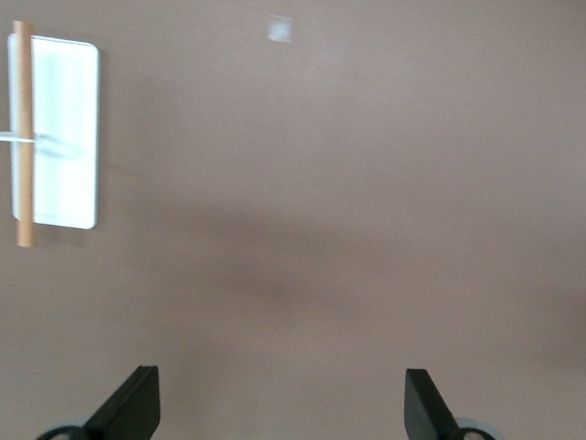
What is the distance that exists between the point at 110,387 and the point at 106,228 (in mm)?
252

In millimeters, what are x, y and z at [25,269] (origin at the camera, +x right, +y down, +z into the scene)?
(-381, 70, 604)

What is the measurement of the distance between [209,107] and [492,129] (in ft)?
1.246

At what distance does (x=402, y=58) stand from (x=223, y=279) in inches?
15.21

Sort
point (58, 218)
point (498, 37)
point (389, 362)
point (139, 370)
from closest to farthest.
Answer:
1. point (139, 370)
2. point (498, 37)
3. point (58, 218)
4. point (389, 362)

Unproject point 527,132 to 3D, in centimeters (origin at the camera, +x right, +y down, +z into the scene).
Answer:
(31.7, -11.8, 54.7)

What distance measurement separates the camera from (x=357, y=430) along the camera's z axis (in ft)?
2.147

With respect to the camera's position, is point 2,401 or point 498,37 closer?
point 498,37

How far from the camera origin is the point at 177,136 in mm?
559

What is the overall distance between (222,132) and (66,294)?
12.89 inches

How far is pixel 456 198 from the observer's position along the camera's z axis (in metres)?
0.569

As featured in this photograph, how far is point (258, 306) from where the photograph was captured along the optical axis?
610mm

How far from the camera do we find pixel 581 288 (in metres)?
0.595

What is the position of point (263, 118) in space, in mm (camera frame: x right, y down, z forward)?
(-38, -133, 552)

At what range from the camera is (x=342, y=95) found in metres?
0.543

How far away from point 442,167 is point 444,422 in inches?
19.38

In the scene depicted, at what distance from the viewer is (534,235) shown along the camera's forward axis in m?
0.579

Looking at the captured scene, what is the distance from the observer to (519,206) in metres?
0.569

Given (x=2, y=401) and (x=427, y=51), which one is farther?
(x=2, y=401)

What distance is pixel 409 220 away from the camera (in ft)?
1.895

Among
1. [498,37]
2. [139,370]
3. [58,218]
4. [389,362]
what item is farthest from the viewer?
[389,362]

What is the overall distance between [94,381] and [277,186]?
41.2 cm

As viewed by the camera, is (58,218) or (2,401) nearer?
(58,218)
